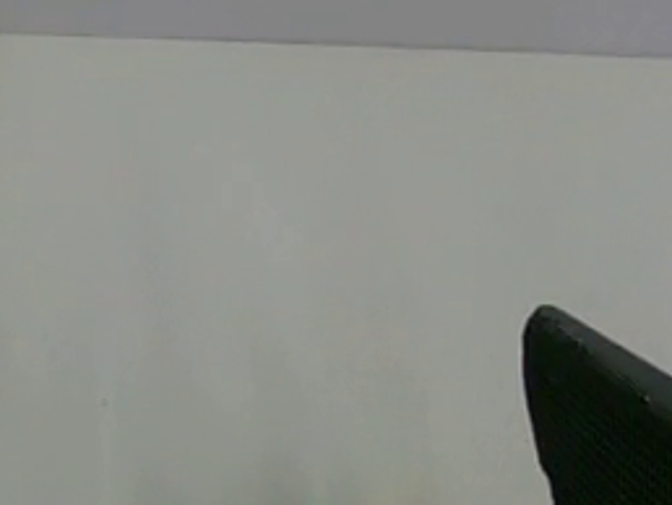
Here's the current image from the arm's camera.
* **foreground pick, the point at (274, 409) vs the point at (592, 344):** the point at (592, 344)
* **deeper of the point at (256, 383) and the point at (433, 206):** the point at (433, 206)
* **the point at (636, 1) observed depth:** 54.5 cm
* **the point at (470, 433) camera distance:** 43.4 cm
